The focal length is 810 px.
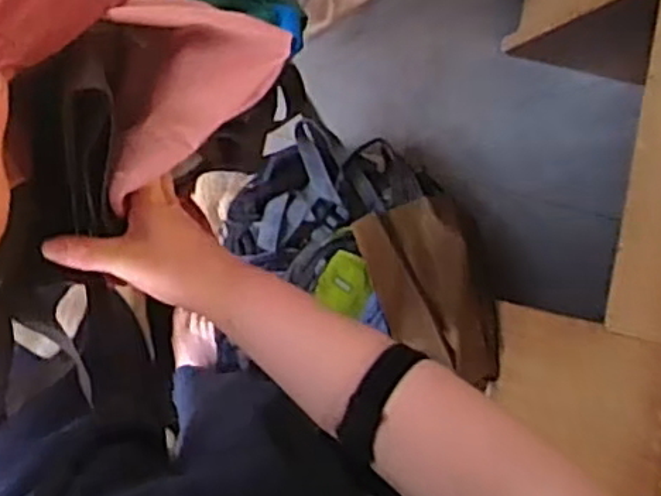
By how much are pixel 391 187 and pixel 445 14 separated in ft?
1.359

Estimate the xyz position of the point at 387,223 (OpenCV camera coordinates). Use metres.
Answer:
(0.093, -0.042, 1.388)

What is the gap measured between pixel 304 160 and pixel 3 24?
93.9 cm

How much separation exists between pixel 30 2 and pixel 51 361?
26.5cm

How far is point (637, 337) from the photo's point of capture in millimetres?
972

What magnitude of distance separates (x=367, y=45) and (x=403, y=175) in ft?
1.355

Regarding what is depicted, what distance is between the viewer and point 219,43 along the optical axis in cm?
52.7

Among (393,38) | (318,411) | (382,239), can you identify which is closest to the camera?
(318,411)

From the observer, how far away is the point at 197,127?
51.3 cm

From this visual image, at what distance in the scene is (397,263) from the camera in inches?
54.68

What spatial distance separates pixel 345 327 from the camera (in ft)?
1.701

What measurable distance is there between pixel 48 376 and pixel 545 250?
43.63 inches

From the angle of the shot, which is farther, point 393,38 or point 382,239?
point 393,38

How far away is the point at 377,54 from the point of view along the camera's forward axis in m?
1.700

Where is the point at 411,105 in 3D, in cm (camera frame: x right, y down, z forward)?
(16.4, -29.7, 169.7)

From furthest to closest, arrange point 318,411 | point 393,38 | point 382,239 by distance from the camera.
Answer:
point 393,38, point 382,239, point 318,411

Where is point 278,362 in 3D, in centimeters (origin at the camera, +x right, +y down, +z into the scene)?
(-3.5, 7.3, 52.4)

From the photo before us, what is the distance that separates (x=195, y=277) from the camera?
52.0 centimetres

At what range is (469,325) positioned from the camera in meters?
1.359

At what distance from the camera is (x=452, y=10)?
159.7cm

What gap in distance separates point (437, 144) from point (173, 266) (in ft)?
4.007

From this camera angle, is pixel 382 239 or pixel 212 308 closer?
pixel 212 308
